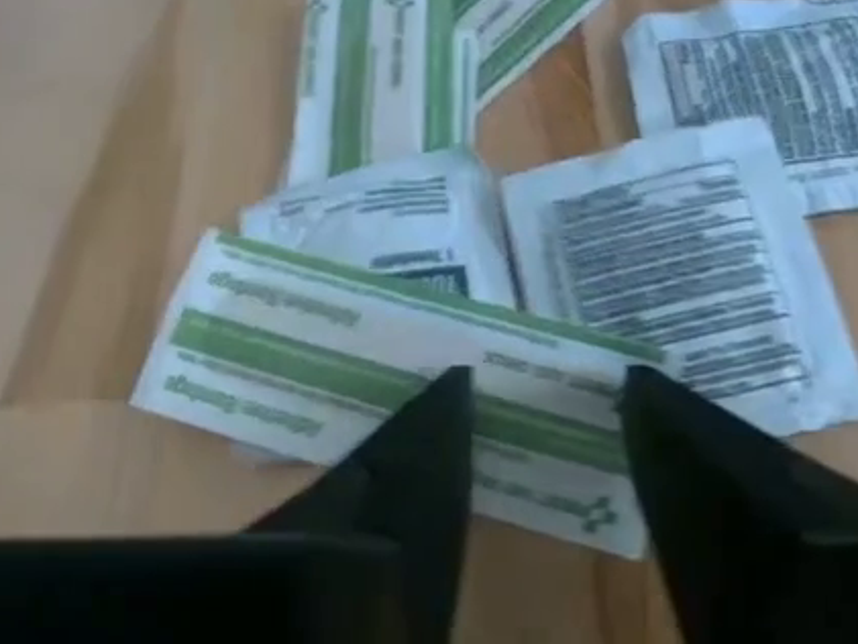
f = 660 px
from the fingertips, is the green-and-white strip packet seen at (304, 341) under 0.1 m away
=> Yes.
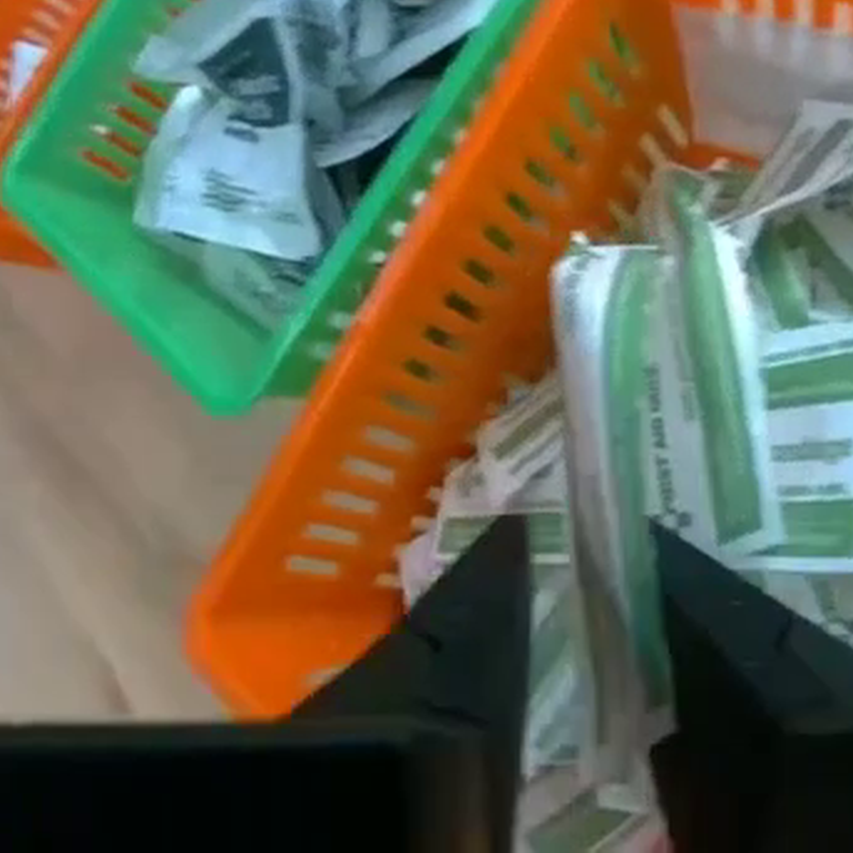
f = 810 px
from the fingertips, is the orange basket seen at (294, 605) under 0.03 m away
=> No.
